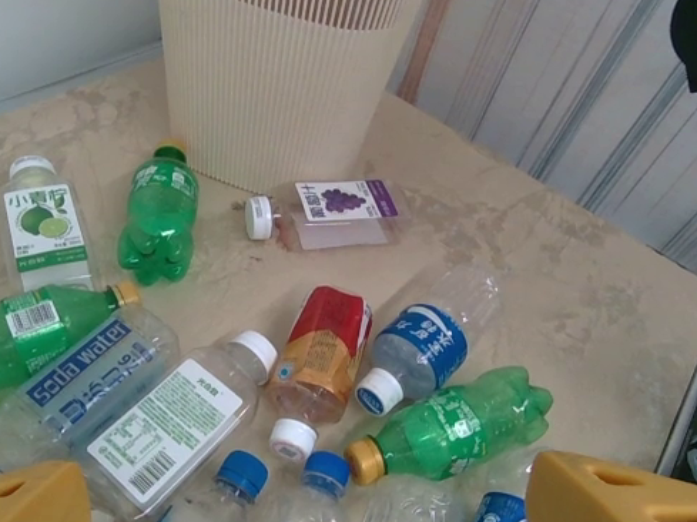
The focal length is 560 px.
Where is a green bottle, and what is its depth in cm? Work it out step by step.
Pixel: (466, 424)
Opposite edges: (436, 395), (465, 466)
Apparent span = √((465 - 436)² + (466 - 395)²) = 77 px
Physical span ≈ 5.1 cm
Depth = focal length × physical span / apparent span = 560 × 5.1 / 77 = 37.1 cm
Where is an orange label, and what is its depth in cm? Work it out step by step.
Pixel: (324, 351)
Opposite edges: (292, 331), (361, 353)
Apparent span = √((361 - 292)² + (353 - 331)²) = 72 px
Physical span ≈ 5.4 cm
Depth = focal length × physical span / apparent span = 560 × 5.4 / 72 = 42.0 cm
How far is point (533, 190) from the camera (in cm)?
67.3
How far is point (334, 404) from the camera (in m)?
0.39
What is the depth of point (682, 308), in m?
0.58
